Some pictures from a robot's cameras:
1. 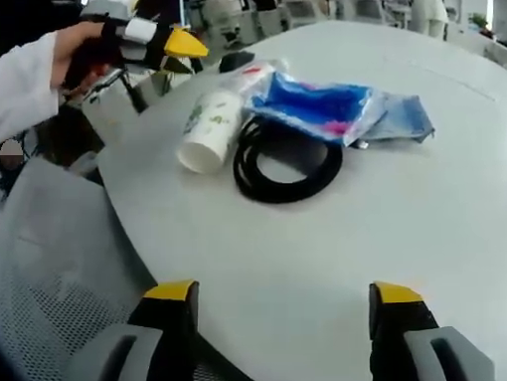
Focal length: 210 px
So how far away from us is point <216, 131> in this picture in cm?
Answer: 20.2 centimeters
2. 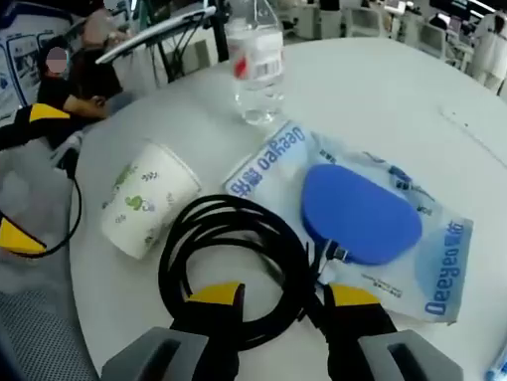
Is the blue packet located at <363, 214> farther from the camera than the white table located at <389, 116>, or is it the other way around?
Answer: the white table
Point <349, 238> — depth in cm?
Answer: 13.5 centimeters
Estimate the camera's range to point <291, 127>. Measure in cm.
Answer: 19.8 centimeters
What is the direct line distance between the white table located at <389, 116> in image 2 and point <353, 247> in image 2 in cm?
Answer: 21.6 centimeters
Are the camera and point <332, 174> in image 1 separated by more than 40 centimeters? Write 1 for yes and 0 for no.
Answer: 0
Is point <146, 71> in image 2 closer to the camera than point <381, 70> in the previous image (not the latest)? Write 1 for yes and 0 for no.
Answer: 0
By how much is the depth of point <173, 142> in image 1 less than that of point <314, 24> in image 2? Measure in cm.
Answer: 237.4 centimeters
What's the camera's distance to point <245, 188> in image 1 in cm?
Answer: 19.8 centimeters
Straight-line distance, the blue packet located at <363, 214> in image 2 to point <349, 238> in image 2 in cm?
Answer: 2.5 centimeters
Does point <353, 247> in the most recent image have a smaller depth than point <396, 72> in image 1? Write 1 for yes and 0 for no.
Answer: 1
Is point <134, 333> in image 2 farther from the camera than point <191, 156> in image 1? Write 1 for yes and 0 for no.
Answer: 0
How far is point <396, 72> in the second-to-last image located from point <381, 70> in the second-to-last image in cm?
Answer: 3.1 centimeters
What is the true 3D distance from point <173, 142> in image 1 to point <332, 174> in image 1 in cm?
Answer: 24.1 centimeters
